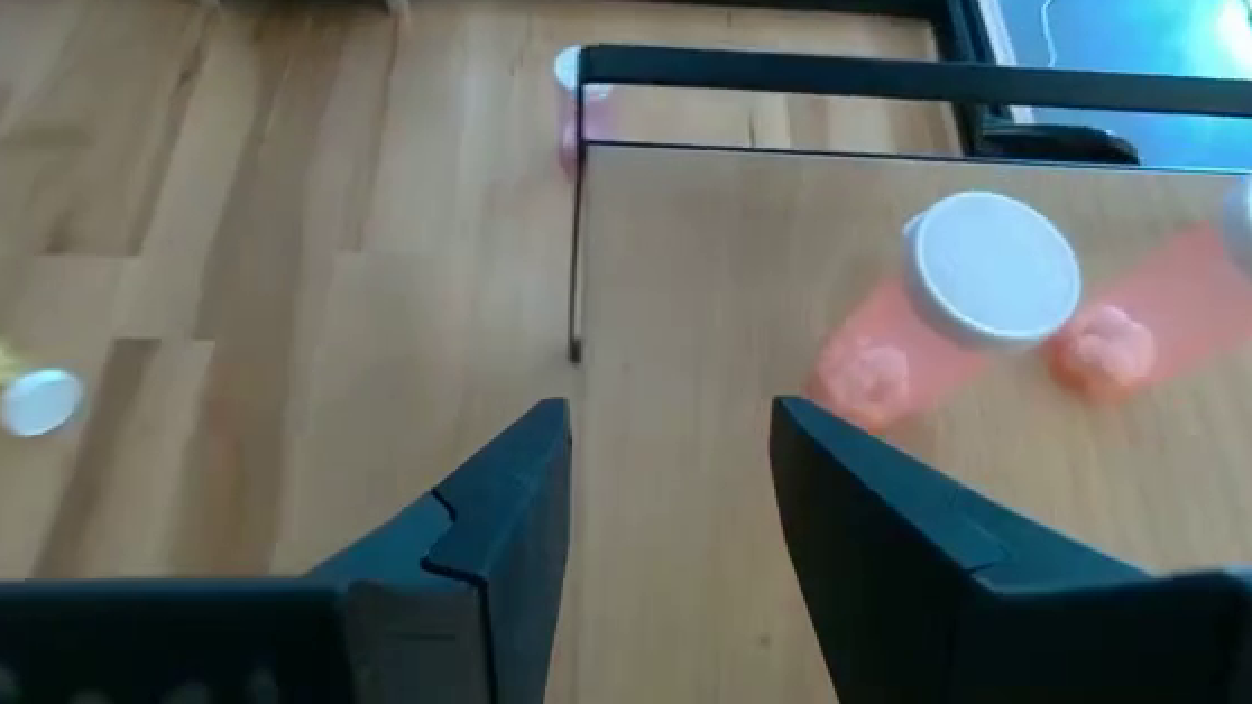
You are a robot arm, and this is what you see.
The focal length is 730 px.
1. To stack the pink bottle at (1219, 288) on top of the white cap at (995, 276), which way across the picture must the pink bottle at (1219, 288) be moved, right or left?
left
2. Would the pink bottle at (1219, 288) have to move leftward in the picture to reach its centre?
yes
